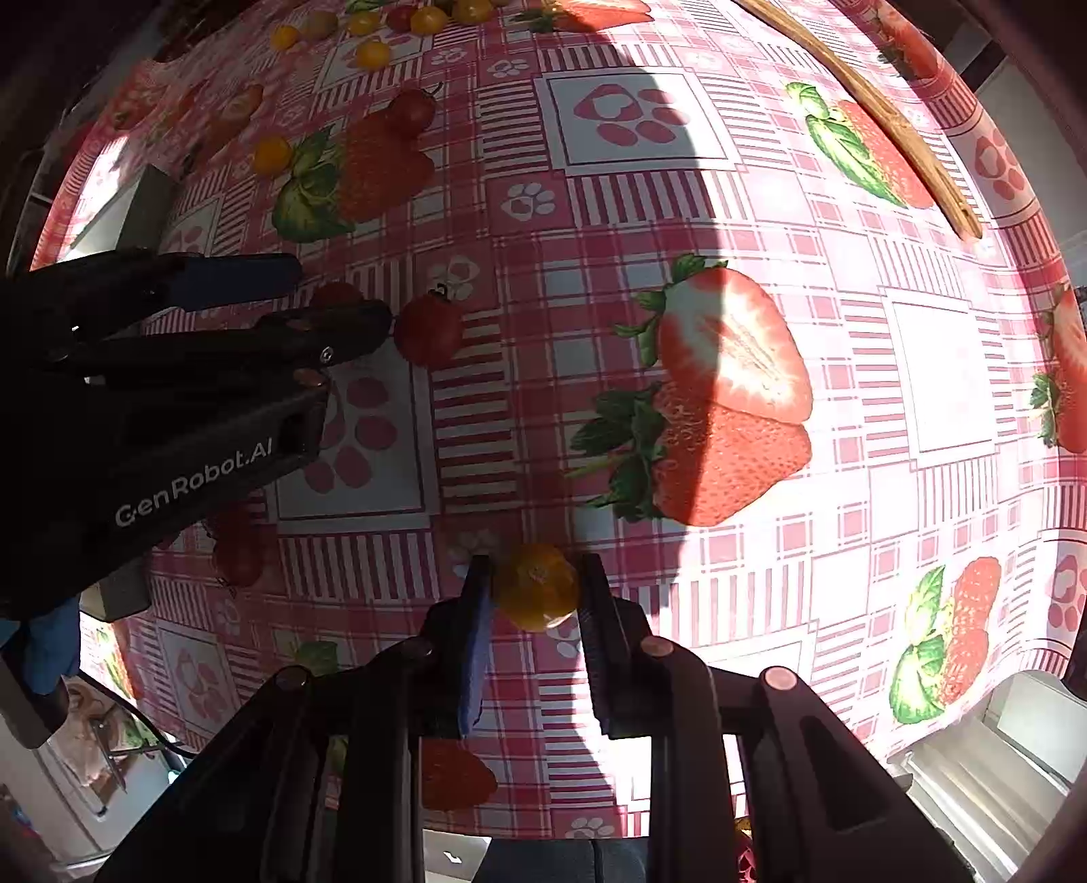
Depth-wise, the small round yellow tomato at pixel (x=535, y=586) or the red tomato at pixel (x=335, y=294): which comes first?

the small round yellow tomato

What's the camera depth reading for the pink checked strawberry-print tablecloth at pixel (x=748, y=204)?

11.8 centimeters

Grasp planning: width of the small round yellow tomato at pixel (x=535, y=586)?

2.4 centimeters

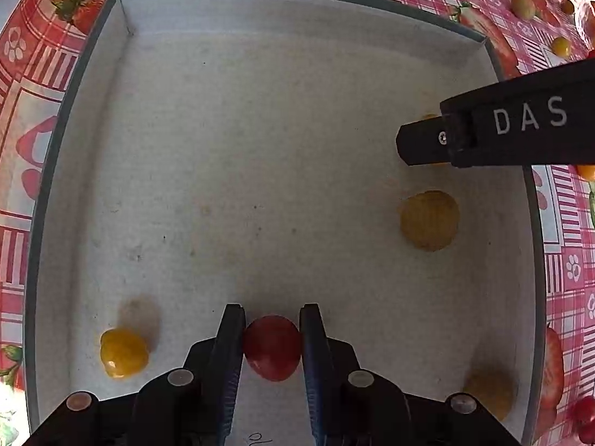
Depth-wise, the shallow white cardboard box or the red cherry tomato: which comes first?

the red cherry tomato

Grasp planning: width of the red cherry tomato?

2.3 centimeters

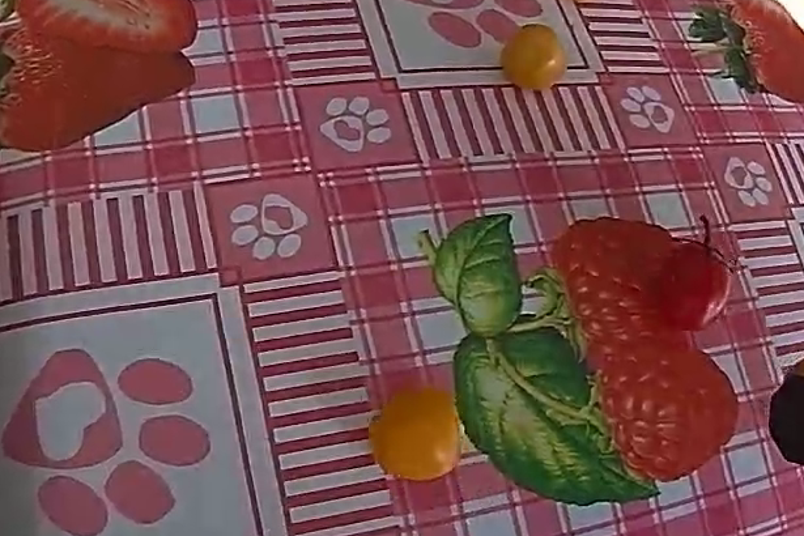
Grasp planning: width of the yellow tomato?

2.1 centimeters

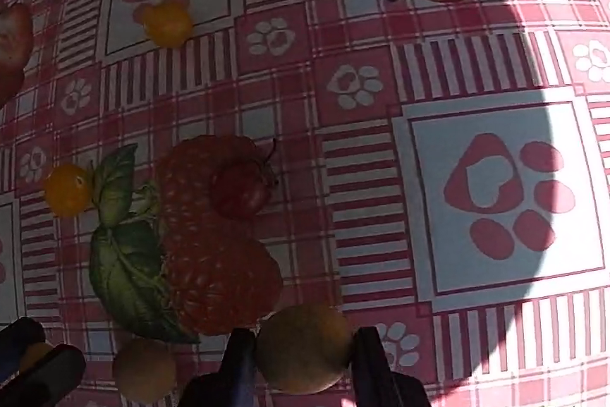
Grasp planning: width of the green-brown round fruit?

2.5 centimeters

